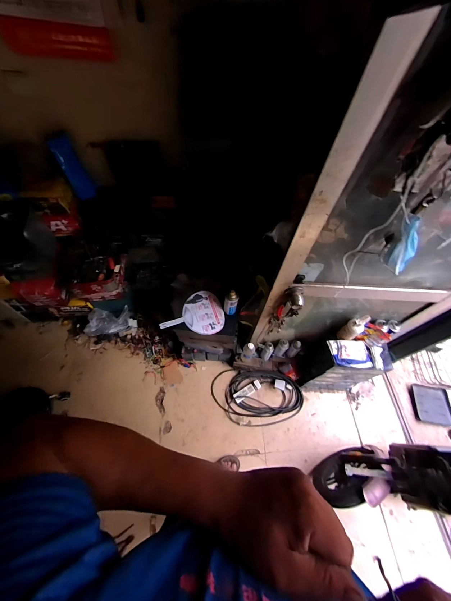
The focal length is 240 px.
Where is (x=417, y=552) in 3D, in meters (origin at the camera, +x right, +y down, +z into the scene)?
(1.057, 1.385, 1.323)

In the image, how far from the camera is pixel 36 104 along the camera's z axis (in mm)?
1115

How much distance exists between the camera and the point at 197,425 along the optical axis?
57.71 inches

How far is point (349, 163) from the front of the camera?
0.499 meters

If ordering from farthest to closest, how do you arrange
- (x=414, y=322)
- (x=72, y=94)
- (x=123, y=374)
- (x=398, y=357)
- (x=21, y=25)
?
(x=398, y=357) > (x=123, y=374) > (x=414, y=322) > (x=72, y=94) > (x=21, y=25)

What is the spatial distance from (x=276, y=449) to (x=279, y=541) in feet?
4.758

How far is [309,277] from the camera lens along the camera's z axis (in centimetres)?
86.2

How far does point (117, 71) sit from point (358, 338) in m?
1.649

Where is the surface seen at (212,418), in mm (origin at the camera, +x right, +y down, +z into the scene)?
(-79, 727, 1482)

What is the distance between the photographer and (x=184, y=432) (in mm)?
1443

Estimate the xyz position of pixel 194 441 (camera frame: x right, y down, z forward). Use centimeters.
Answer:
(-18.1, 83.0, 141.8)

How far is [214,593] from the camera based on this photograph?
171 mm

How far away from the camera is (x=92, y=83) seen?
105.5cm

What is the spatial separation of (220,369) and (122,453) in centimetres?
139.2

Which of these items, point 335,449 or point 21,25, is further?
point 335,449

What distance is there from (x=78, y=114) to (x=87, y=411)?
1620 millimetres

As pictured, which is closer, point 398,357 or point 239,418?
point 239,418

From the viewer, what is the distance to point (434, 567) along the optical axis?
1.306 m

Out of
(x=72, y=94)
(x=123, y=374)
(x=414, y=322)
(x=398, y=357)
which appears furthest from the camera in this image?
(x=398, y=357)

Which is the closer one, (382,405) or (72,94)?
(72,94)

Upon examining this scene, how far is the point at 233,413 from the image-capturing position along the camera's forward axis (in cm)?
148.6

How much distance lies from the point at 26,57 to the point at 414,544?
3.022 metres

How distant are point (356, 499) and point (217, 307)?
1.068m
